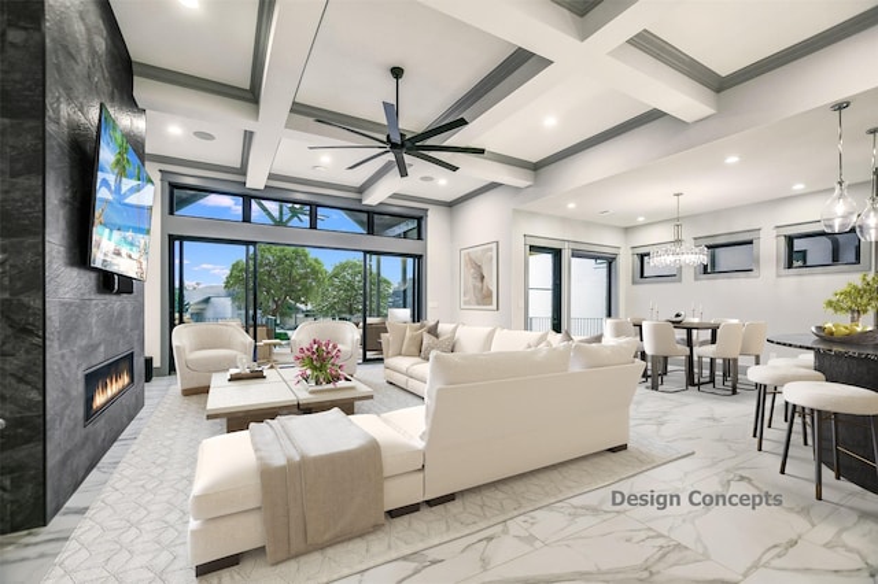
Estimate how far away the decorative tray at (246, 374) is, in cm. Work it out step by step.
Endpoints: (228, 375), (264, 374)
Physical size ≈ 35.6 cm
Size in pixels = √((264 − 228)² + (375 − 374)²) = 36 px
Focal length ≈ 390 px
Depth = focal length × physical size ÷ size in pixels = 390 × 35.6 ÷ 36 = 385.7 cm
